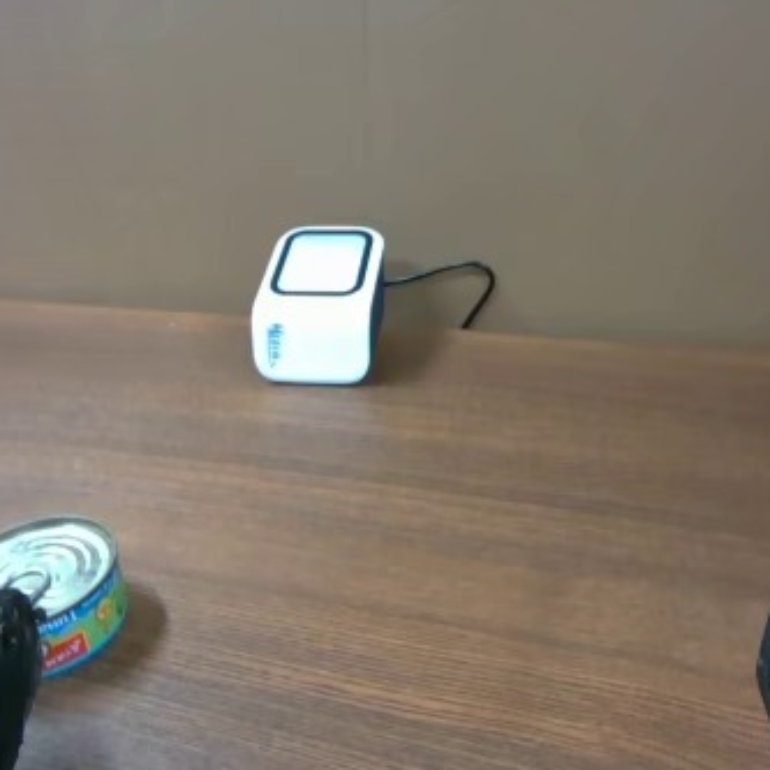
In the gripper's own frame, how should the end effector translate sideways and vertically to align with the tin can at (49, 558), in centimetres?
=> Left: 16.4 cm / down: 16.0 cm
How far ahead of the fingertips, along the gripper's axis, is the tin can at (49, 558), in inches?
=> 7.9 in
